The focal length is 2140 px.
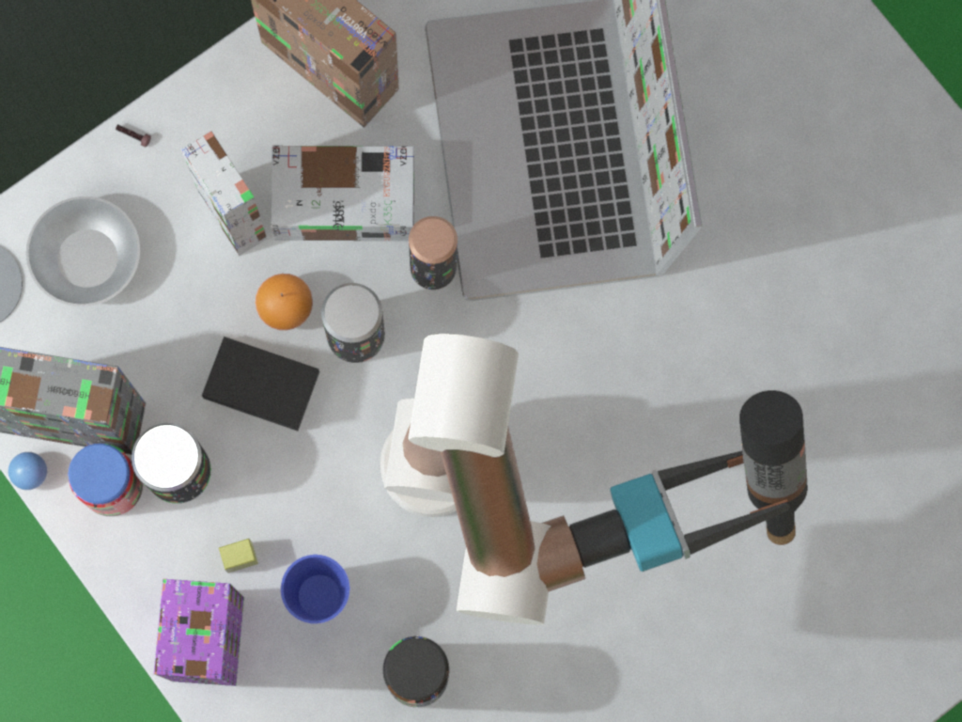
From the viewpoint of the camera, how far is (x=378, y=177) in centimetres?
239.5

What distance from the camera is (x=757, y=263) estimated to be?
8.046 feet

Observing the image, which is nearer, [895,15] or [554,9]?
[554,9]

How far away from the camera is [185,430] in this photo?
229.2 centimetres

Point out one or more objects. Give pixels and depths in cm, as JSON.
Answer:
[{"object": "box", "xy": [199, 633], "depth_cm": 219.4}, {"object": "can", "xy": [353, 322], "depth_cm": 230.4}]

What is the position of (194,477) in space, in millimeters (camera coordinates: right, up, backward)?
(-306, -124, -2288)

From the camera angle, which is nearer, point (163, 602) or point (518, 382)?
point (163, 602)

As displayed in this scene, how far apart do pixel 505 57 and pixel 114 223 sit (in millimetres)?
489

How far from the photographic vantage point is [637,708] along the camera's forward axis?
235.1 cm

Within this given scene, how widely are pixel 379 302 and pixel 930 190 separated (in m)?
0.66

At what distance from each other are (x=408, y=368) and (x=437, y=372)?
51.5 cm

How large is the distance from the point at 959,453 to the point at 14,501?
144.8 centimetres

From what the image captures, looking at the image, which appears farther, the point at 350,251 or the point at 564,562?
the point at 350,251

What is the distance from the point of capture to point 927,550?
7.848ft

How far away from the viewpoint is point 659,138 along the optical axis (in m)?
2.34

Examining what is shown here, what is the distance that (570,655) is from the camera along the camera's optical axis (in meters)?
2.36

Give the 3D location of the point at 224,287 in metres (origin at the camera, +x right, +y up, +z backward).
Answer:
(-0.292, 0.084, -2.434)

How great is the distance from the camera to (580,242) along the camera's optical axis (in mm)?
2440
